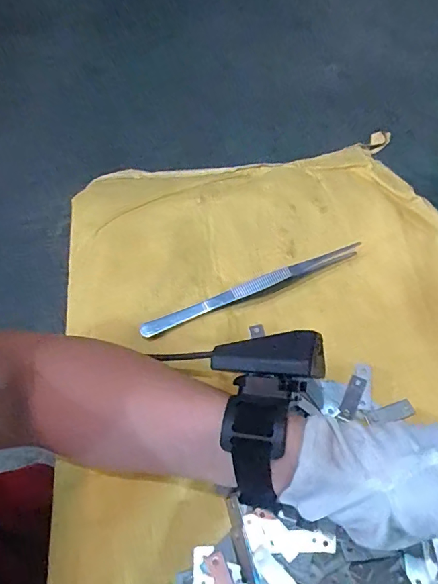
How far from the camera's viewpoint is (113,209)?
0.43 meters

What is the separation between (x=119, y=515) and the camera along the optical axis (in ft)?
0.97

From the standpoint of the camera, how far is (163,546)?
0.28 m

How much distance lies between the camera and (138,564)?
278mm

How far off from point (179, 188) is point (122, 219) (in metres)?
0.07

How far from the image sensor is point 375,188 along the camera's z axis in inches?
15.90

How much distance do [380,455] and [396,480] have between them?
0.01 metres

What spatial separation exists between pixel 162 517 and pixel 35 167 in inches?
38.27

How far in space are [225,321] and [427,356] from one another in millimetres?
159

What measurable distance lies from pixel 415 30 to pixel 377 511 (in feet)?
6.52

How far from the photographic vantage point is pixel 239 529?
0.29m

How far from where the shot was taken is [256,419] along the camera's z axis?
0.25 metres

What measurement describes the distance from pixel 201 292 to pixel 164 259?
4.4 cm

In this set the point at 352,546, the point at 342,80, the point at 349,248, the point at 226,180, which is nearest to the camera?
the point at 352,546

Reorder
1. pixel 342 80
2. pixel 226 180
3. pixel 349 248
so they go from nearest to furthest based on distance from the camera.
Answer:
1. pixel 349 248
2. pixel 226 180
3. pixel 342 80

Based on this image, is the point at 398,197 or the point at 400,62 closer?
the point at 398,197

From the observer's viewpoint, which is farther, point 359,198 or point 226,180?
point 226,180

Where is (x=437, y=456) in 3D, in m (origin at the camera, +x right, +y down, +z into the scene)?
(0.107, 0.081, 0.219)

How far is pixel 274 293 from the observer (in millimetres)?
370

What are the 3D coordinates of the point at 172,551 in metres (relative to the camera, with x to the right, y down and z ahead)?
(-0.029, 0.165, 0.284)

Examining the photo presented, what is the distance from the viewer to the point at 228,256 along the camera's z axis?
1.282 feet

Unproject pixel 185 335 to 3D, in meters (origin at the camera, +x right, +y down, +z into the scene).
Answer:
(-0.027, 0.035, 0.358)
